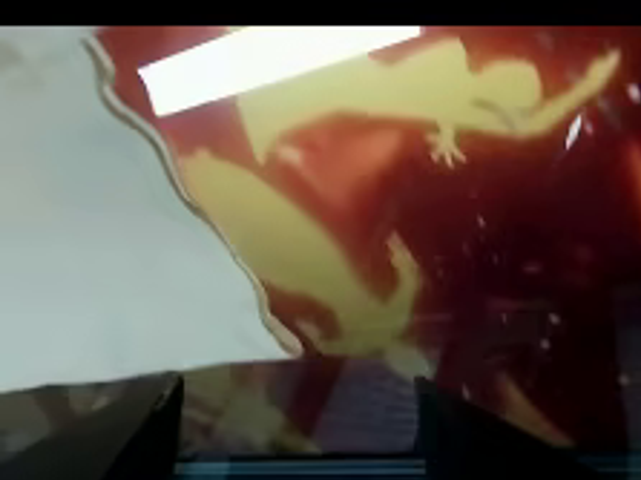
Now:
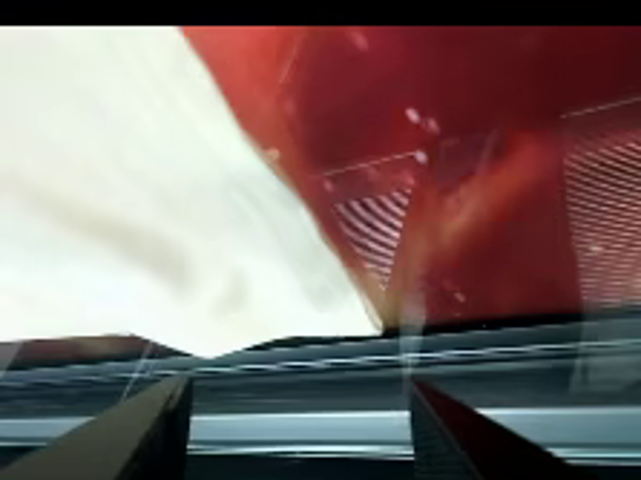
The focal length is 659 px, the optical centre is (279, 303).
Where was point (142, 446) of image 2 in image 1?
on the gripper
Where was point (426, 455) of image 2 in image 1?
on the gripper
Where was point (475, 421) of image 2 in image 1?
on the gripper
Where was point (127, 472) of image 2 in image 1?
on the gripper
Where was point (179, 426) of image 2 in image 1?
on the gripper
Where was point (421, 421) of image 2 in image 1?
on the gripper
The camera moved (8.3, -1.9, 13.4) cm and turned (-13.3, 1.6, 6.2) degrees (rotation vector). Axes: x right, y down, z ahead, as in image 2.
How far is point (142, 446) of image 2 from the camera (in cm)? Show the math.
Match in image 1: it moves with the camera, so can't triangulate
Estimated depth ≈ 12.9 cm
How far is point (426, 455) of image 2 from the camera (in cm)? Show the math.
Match in image 1: it moves with the camera, so can't triangulate
Estimated depth ≈ 14.7 cm
